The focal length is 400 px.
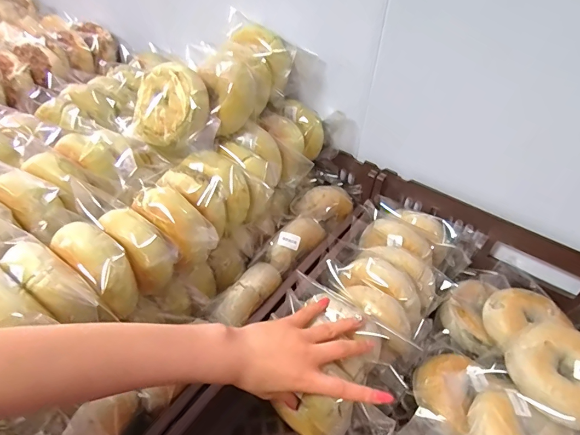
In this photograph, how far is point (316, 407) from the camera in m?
0.401

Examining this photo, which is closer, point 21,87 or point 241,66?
point 241,66

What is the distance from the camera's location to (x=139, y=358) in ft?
0.995

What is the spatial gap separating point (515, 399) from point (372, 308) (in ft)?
0.565

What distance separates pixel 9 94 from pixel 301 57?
1.604 ft

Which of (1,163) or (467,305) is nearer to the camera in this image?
(1,163)

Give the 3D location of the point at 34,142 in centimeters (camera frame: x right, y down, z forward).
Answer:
(-30.7, -9.0, 48.2)

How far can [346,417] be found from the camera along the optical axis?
0.412 meters

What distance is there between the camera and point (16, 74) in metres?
0.655

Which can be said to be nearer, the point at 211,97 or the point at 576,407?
the point at 576,407

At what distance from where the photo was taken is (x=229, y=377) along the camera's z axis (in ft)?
1.153

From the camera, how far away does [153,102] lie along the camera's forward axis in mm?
509

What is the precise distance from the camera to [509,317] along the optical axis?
0.497 meters

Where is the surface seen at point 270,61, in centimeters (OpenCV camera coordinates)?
(-2.6, -21.3, 54.9)

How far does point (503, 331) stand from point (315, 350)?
0.260 meters

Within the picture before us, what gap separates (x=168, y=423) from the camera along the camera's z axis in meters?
0.388

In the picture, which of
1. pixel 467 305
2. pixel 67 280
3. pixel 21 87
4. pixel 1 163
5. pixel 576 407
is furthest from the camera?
pixel 21 87

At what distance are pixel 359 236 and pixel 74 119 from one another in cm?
43.4

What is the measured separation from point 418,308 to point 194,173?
0.321 meters

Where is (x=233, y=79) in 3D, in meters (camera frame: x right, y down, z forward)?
(-0.068, -0.166, 0.481)

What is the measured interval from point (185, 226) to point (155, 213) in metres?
0.034

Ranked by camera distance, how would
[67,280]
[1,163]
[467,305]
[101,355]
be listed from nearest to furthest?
[101,355], [67,280], [1,163], [467,305]

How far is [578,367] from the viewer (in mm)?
417
